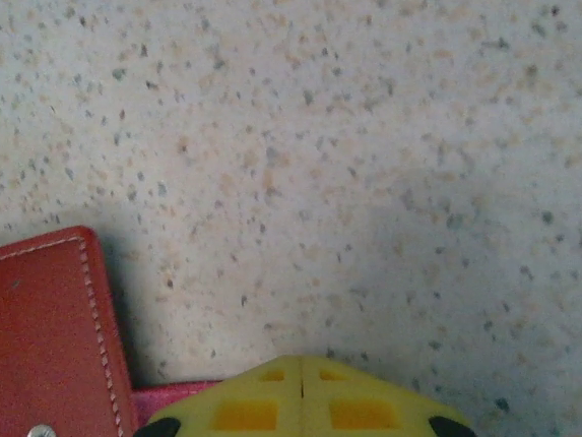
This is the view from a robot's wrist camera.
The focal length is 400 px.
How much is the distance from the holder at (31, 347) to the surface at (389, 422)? ~10 centimetres.
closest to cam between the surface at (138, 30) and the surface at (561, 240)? The surface at (561, 240).
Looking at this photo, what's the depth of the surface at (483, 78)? ~8 centimetres.
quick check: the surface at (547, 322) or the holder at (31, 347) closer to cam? The surface at (547, 322).
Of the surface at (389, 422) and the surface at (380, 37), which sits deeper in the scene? The surface at (380, 37).
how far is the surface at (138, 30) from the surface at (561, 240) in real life ~12 centimetres.
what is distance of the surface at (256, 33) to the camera ~10 centimetres.
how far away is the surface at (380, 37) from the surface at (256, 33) ~3 centimetres.
